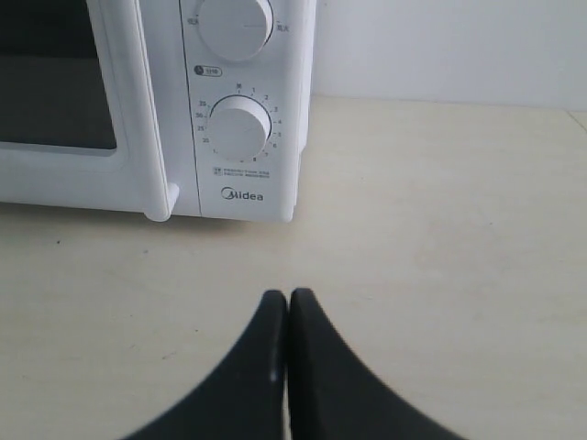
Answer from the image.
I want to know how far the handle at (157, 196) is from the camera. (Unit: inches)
13.8 inches
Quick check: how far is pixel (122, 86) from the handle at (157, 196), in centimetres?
8.8 centimetres
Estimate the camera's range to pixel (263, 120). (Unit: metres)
0.321 metres
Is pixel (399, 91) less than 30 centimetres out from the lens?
no
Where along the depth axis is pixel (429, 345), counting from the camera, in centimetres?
31.8 centimetres
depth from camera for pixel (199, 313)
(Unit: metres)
0.333 metres
